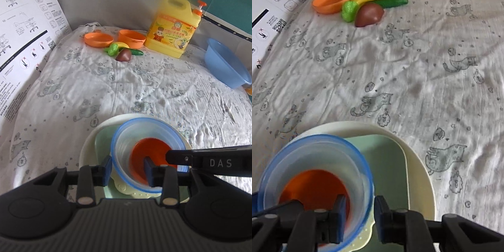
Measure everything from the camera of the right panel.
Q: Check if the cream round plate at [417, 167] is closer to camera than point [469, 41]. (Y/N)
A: Y.
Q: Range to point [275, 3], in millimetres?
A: Around 461 millimetres.
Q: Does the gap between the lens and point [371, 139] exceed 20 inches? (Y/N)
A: N.
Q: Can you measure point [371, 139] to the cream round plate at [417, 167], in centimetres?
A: Around 5.5 centimetres.
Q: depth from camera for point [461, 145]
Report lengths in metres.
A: Around 0.211 metres.
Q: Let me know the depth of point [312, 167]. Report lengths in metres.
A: Around 0.163 metres.
